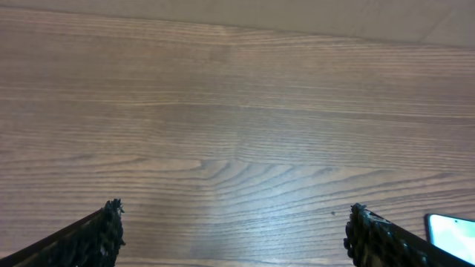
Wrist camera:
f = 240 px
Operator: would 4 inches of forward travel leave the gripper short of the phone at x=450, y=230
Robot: Yes.
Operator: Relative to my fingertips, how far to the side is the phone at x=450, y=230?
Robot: Right: 11.2 inches.
